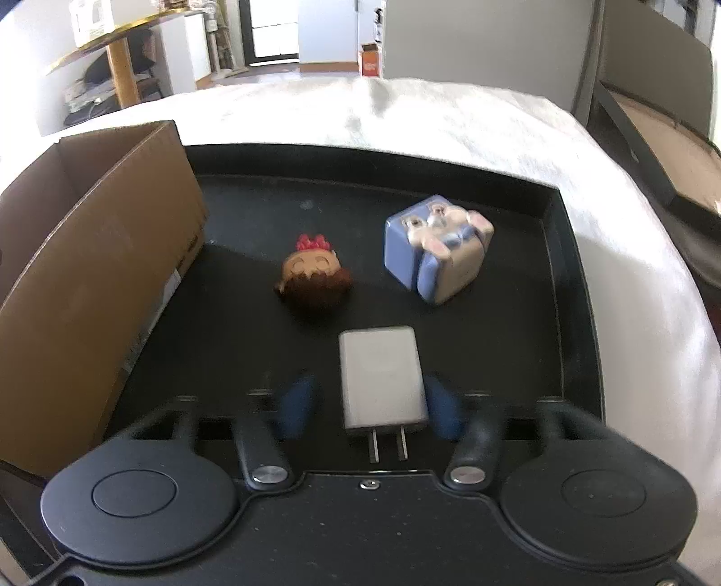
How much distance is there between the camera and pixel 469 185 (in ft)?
0.74

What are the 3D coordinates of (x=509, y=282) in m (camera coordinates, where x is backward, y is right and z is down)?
(-0.191, 0.085, -0.008)

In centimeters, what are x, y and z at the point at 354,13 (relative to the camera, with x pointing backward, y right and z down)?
(-177.9, -10.4, -201.7)

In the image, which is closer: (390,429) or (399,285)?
(390,429)

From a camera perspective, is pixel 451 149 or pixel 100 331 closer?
pixel 100 331

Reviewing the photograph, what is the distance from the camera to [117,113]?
54.3 cm

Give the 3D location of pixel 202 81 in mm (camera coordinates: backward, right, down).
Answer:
(-2159, -1417, -1810)

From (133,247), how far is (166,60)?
1732 mm

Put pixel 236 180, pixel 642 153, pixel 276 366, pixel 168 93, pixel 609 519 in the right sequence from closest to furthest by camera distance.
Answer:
1. pixel 609 519
2. pixel 276 366
3. pixel 236 180
4. pixel 642 153
5. pixel 168 93

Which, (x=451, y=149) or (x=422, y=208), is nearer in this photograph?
(x=422, y=208)

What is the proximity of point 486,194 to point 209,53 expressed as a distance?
10.289ft

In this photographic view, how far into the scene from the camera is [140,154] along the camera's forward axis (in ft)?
0.41

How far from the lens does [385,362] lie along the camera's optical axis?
126mm

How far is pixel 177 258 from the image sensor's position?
0.17 metres

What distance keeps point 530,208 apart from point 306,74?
2.56m

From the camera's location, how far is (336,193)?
0.24 metres

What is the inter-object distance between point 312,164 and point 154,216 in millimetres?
135

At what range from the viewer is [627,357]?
154 millimetres

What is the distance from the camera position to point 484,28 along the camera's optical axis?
3.200 feet

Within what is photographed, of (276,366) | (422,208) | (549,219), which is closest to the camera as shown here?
(276,366)

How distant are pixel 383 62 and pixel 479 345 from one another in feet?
4.64

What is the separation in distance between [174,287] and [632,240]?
1.157 ft

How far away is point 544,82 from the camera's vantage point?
109.7cm
